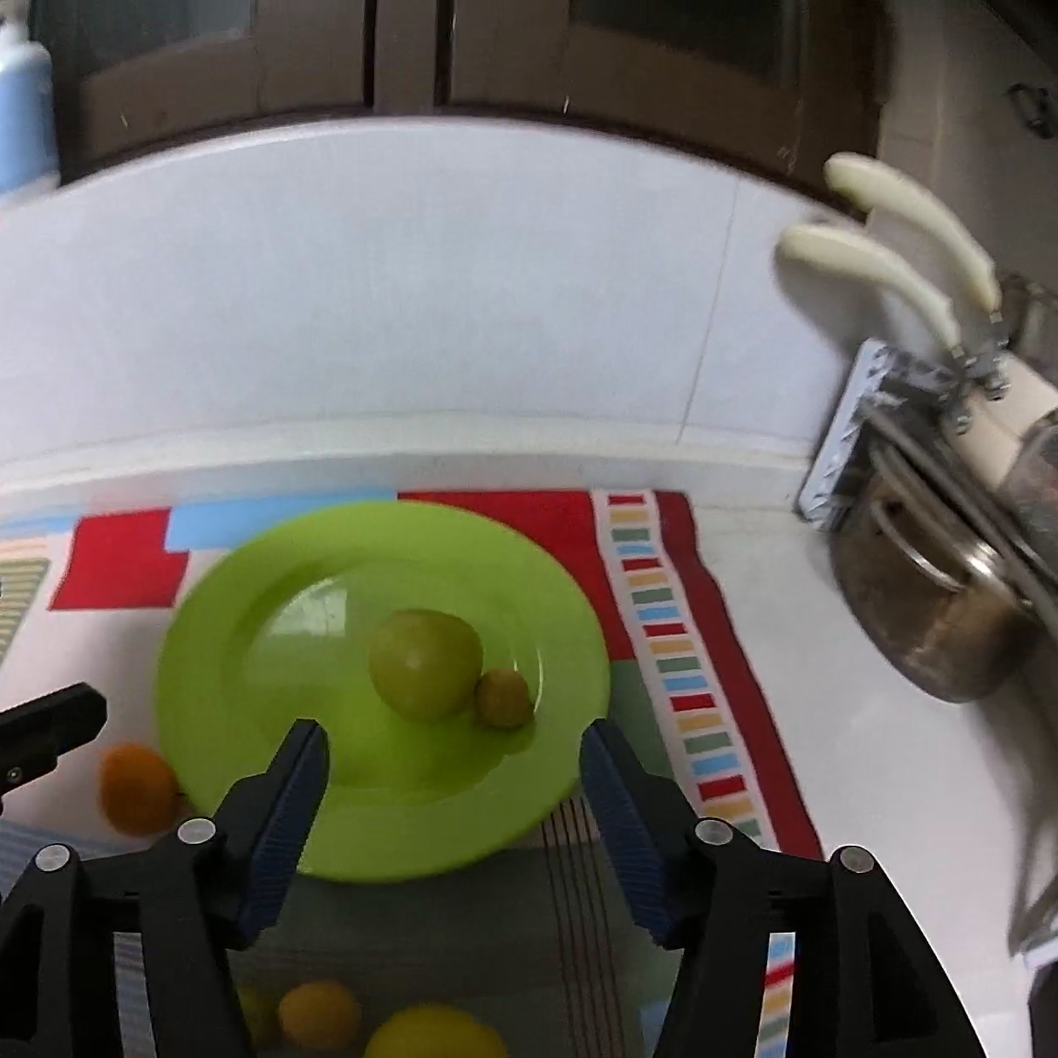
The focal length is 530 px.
Question: Estimate depth: the large green fruit at (425, 660).
Answer: 8 in from the camera.

Question: Estimate depth: the round lime-green plate at (264, 648).
Answer: 10 in from the camera.

Question: Estimate depth: the orange at (136, 790).
Answer: 7 in from the camera.

